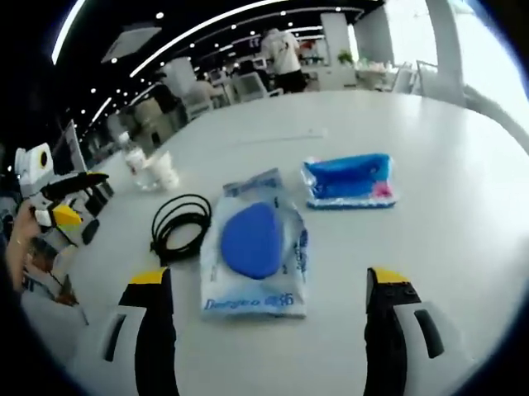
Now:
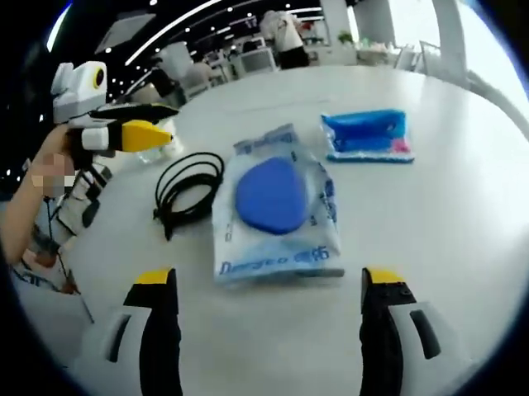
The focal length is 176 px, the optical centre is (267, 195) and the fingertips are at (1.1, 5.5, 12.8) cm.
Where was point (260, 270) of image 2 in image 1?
[236, 309]
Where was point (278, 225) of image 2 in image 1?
[254, 271]
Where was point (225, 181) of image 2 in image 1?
[212, 225]
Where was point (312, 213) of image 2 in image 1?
[284, 262]
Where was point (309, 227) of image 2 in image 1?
[281, 275]
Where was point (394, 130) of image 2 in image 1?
[378, 173]
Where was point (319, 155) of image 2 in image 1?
[299, 202]
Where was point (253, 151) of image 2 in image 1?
[239, 194]
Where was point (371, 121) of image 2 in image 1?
[354, 167]
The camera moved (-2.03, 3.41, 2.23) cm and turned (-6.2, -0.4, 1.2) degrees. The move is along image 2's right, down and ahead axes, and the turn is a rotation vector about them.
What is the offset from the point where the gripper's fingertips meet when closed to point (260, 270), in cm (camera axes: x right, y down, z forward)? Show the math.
In image 1: (236, 309)
Lens distortion: too large to triangulate
Depth ≈ 12.0 cm
Right of the camera ≈ -0.5 cm
Down from the camera ≈ 5.5 cm
Offset = (right, down, depth) − fingertips = (-0.5, 5.5, 12.0) − (1.1, 5.5, 12.8) = (-1.6, 0.0, -0.8) cm
Between the fingers? yes
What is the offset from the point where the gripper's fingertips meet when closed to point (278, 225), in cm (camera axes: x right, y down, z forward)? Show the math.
In image 1: (254, 271)
Lens distortion: too large to triangulate
Depth ≈ 15.8 cm
Right of the camera = (x − centre x) × depth ÷ focal length = (278 − 267) × 15.8 ÷ 176 = 1.0 cm
Down from the camera = (y − centre y) × depth ÷ focal length = (225 − 195) × 15.8 ÷ 176 = 2.7 cm
Offset = (right, down, depth) − fingertips = (1.0, 2.7, 15.8) − (1.1, 5.5, 12.8) = (-0.1, -2.8, 3.0) cm
Between the fingers? no
